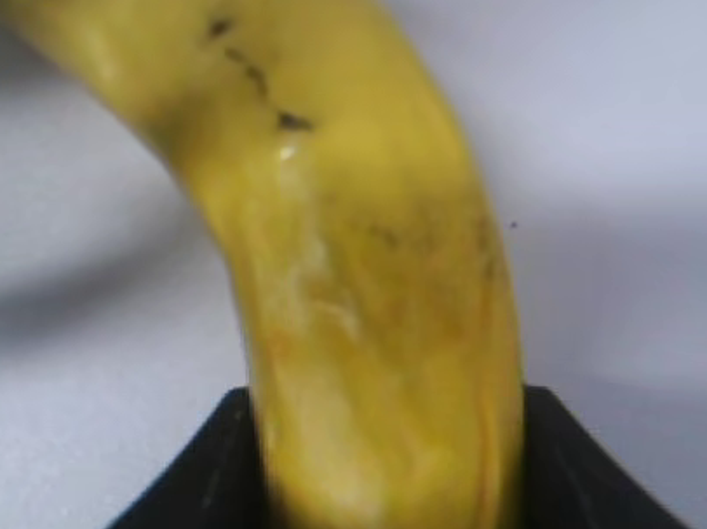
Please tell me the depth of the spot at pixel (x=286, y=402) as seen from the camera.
about 3.7 inches
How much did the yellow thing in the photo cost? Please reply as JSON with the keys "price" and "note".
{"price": null, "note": "The photo doesn't show what it cost, so I can't tell."}
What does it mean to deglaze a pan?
Adding liquid to loosen browned bits
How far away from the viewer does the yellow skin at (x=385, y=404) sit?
about 3.5 inches
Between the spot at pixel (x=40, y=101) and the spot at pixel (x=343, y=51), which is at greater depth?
the spot at pixel (x=40, y=101)
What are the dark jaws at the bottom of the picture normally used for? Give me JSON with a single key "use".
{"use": "gripping and picking up objects"}
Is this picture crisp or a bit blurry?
It's rather blurry, with soft edges and little fine detail.
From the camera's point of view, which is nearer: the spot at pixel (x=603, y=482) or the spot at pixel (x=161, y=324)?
the spot at pixel (x=603, y=482)
